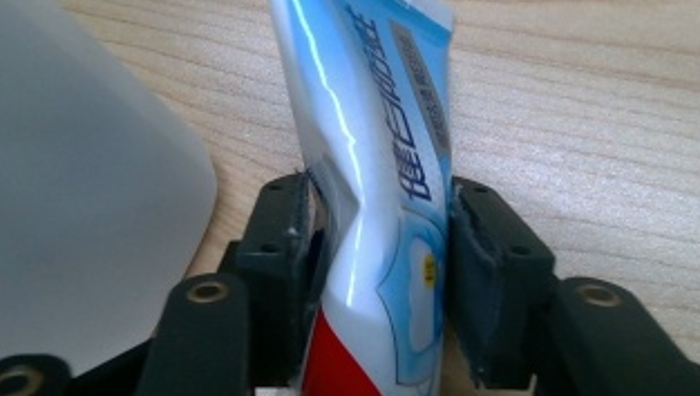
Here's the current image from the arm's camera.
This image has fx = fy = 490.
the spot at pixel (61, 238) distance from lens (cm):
7
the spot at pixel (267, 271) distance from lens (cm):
7
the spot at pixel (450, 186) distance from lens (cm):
9
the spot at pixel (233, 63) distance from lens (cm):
13
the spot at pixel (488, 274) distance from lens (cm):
7
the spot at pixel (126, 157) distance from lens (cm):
8
